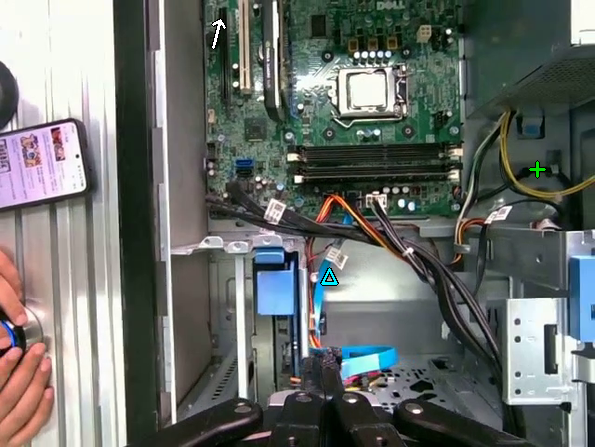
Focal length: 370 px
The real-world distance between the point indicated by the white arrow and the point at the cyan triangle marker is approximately 10.7 in.
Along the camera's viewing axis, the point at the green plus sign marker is 13.9 in out.
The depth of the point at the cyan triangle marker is 14.7 in.
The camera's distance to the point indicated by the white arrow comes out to 13.9 in.
